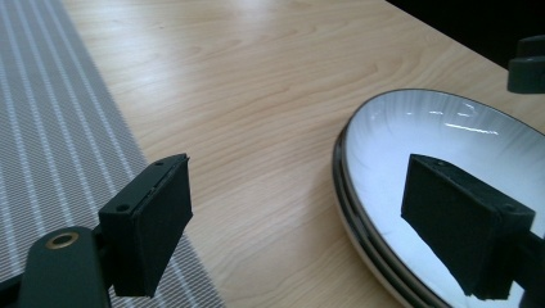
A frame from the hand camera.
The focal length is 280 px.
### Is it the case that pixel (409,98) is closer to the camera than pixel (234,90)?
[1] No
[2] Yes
2

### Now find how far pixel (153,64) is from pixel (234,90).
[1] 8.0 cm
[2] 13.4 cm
1

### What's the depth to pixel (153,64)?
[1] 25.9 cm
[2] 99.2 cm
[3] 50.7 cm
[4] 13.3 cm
1

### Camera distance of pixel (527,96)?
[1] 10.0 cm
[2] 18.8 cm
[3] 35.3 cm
3

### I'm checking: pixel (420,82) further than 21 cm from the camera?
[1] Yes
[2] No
1

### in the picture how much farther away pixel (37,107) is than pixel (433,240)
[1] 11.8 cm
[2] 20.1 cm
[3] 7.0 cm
1

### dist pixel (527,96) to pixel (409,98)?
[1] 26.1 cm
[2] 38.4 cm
1

